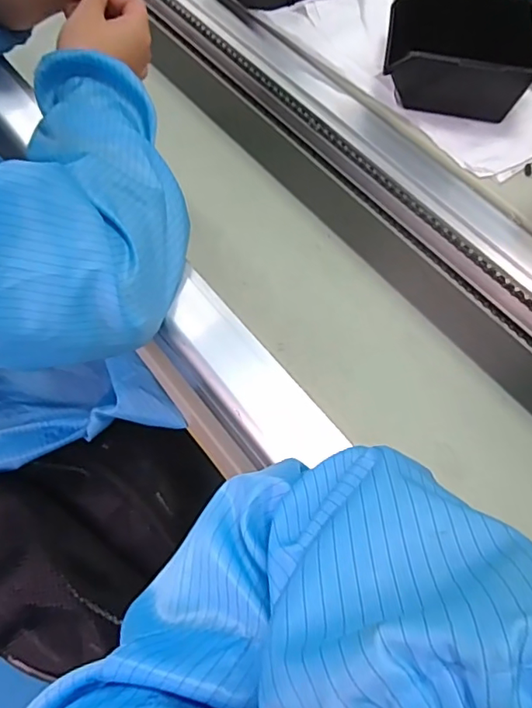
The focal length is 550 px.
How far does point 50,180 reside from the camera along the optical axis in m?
0.295

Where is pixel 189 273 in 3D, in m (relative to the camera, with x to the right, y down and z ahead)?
(-0.059, -0.063, 0.421)

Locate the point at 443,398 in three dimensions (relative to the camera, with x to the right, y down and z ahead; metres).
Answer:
(0.163, 0.040, 0.509)

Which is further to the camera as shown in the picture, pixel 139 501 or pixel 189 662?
pixel 139 501

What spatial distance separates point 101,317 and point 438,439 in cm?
31.6

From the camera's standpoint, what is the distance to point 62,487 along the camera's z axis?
525mm

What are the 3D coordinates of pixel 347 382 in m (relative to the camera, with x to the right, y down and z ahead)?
(0.074, 0.025, 0.502)

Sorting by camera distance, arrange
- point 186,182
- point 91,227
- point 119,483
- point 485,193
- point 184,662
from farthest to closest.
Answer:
point 186,182 → point 119,483 → point 485,193 → point 91,227 → point 184,662

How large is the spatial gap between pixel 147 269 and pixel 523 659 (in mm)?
295

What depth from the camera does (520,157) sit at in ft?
1.601

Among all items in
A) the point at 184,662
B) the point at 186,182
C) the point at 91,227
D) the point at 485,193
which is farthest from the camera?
the point at 186,182

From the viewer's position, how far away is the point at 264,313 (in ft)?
1.753

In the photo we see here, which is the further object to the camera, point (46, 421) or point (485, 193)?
point (46, 421)

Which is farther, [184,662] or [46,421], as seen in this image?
[46,421]

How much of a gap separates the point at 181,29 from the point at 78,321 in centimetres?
46.3

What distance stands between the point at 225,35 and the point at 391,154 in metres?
0.232

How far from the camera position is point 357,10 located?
58.3cm

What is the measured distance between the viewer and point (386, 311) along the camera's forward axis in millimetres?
543

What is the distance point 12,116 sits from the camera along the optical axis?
48.1 cm

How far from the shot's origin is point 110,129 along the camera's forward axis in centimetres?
39.8

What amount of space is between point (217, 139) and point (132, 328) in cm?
36.7

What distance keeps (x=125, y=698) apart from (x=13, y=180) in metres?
0.243

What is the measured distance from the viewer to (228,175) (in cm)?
60.5
